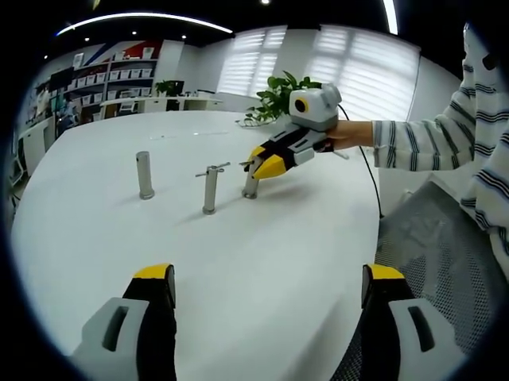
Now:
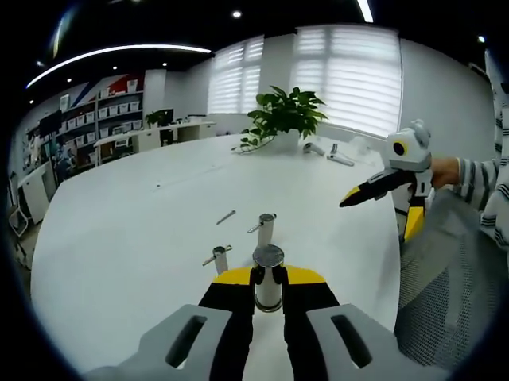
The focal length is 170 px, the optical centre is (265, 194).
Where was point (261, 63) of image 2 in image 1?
[279, 52]
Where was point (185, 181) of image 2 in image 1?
[188, 137]
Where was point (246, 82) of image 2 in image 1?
[260, 68]
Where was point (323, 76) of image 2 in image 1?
[338, 75]
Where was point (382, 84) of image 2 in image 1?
[394, 95]
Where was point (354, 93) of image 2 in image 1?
[364, 97]
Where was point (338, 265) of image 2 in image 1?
[316, 221]
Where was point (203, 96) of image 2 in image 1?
[216, 74]
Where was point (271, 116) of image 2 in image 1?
[278, 99]
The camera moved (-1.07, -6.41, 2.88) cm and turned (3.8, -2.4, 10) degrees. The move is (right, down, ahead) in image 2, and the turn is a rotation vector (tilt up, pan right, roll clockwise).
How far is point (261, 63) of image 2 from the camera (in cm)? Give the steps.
In image 1: (279, 52)
Lens distortion: too large to triangulate
Depth ≈ 250.4 cm
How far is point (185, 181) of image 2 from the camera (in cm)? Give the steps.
In image 1: (188, 137)
Lens distortion: too large to triangulate
Depth ≈ 45.3 cm
